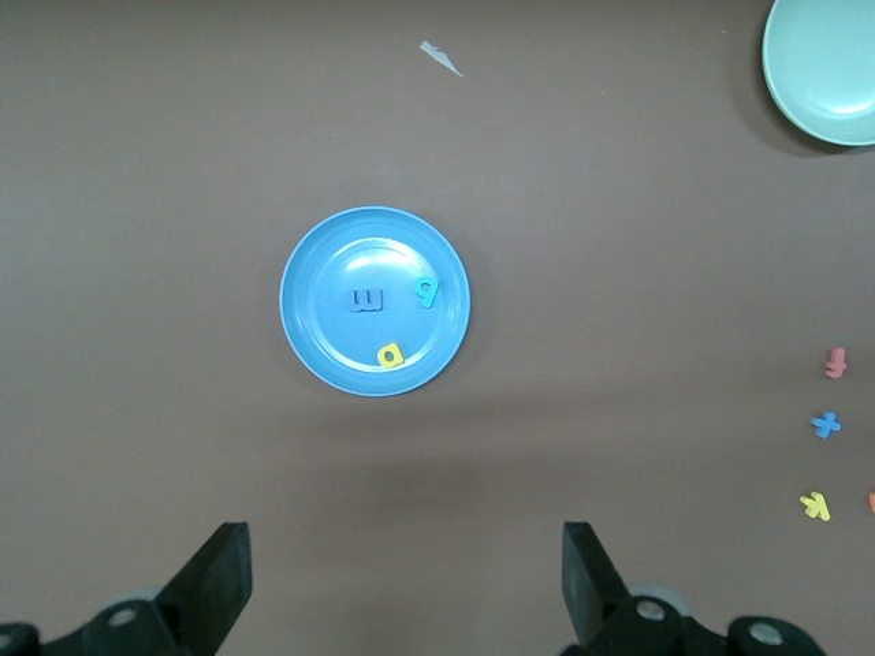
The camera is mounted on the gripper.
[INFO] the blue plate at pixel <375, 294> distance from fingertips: 0.420 meters
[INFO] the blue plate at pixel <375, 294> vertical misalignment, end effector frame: up 0.069 meters
